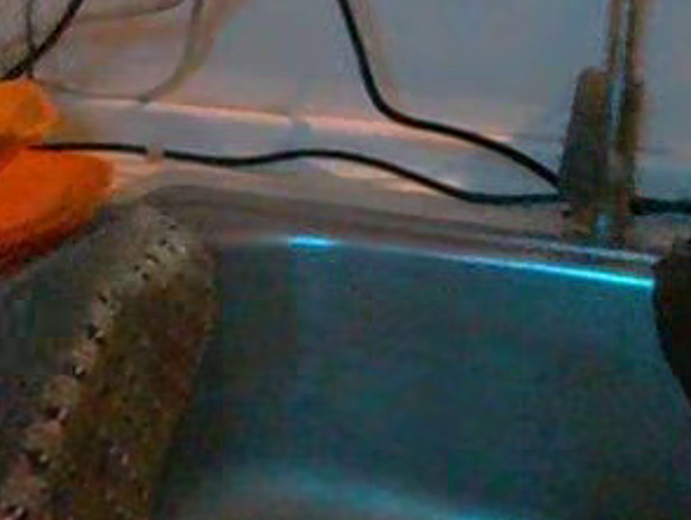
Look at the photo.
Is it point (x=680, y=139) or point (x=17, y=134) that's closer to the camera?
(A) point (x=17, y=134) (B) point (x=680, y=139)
(A) point (x=17, y=134)
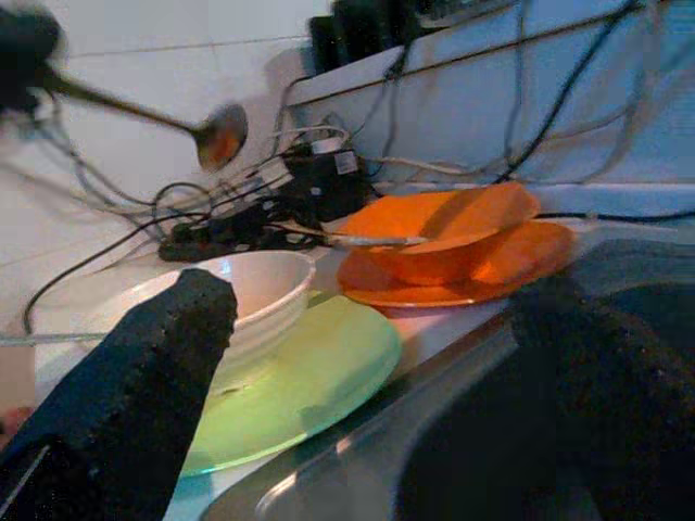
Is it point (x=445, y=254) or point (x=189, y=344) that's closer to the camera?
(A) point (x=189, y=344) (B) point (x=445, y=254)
(A) point (x=189, y=344)
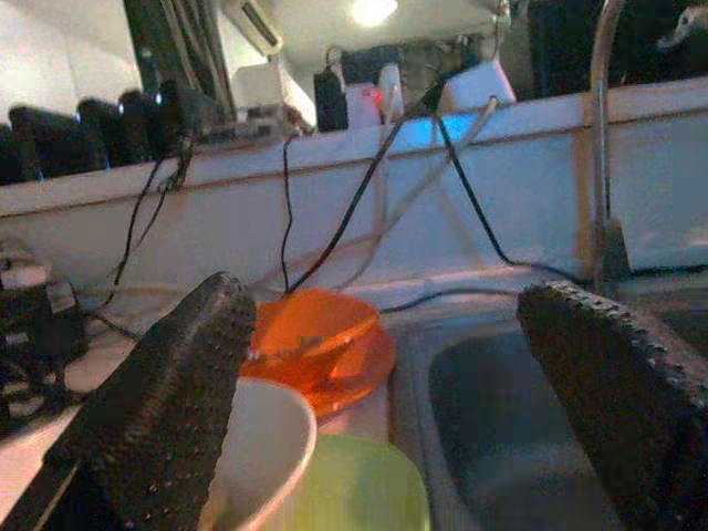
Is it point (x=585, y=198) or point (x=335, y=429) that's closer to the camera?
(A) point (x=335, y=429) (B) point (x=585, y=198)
(A) point (x=335, y=429)
